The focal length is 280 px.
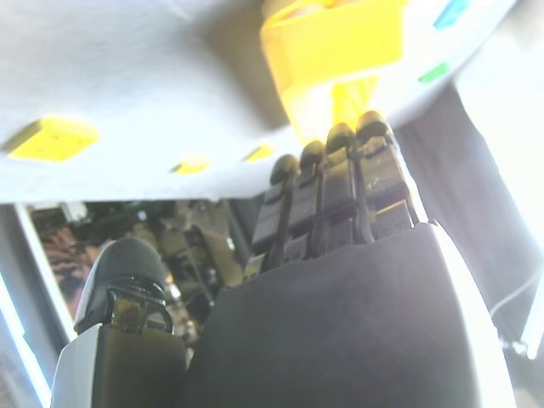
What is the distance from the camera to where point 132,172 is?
0.950ft

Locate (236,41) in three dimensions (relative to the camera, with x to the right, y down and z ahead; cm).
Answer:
(-3.7, -11.9, 18.9)

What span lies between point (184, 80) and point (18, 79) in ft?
0.306

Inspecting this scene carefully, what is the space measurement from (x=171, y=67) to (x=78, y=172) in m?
0.136

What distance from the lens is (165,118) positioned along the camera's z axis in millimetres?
233

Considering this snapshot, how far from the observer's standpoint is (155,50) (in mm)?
165

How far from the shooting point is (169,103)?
21.8cm

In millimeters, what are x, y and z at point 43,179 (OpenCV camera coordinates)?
(-205, -31, 229)

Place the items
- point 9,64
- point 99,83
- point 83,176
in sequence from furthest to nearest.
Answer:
1. point 83,176
2. point 99,83
3. point 9,64

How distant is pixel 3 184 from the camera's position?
209 millimetres

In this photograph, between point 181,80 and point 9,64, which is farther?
point 181,80

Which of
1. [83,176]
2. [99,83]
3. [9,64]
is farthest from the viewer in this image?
[83,176]

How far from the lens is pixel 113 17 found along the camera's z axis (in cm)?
13.5

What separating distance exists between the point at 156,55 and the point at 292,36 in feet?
0.274

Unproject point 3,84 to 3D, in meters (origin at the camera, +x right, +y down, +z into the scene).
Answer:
(-0.148, -0.068, 0.139)

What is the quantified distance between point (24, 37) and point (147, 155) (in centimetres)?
15.2

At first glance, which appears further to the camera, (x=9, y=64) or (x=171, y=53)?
(x=171, y=53)

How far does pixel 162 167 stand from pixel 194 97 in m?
0.118

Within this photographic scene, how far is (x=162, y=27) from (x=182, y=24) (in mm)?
11

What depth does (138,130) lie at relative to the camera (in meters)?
0.230

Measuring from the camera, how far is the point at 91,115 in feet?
0.623

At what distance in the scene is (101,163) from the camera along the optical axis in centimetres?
24.9

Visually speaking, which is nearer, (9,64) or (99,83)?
(9,64)
